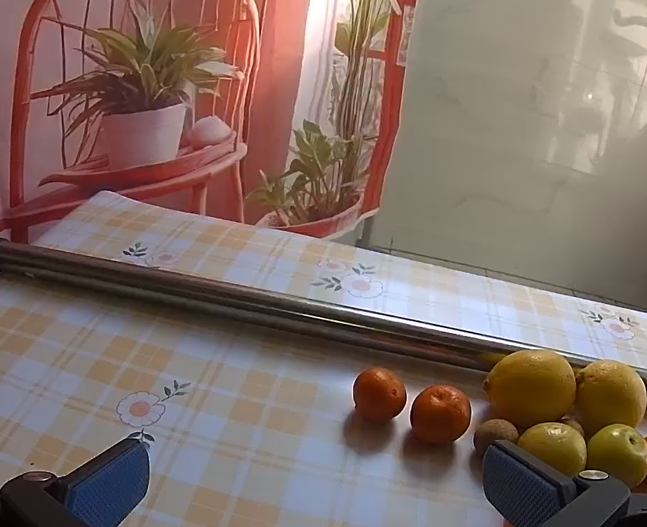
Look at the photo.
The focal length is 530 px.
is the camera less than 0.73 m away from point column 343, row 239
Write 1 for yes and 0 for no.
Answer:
0
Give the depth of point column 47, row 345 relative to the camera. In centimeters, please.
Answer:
34.8 cm
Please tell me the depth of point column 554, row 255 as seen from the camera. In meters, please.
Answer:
1.492 m
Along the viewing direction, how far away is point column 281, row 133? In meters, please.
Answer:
0.956 m
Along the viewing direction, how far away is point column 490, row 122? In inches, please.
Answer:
52.9 in
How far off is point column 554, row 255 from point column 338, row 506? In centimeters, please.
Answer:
141.4 cm
